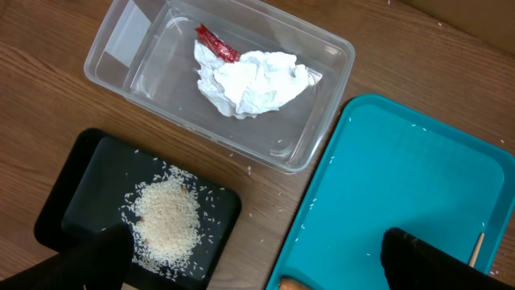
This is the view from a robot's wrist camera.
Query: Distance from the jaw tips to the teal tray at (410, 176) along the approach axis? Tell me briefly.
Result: 11 inches more.
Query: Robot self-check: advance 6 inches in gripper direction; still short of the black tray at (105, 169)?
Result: Yes.
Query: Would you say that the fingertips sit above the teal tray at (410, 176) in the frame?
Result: No.
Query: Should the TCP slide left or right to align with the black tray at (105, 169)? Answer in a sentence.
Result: That's left.
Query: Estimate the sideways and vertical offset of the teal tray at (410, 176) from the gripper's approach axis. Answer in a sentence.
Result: Aligning the claw with the teal tray at (410, 176) in the gripper frame takes 10 inches to the right and 6 inches down.
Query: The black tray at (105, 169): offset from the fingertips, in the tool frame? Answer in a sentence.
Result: Go 10 inches to the left, 6 inches down and 11 inches forward.
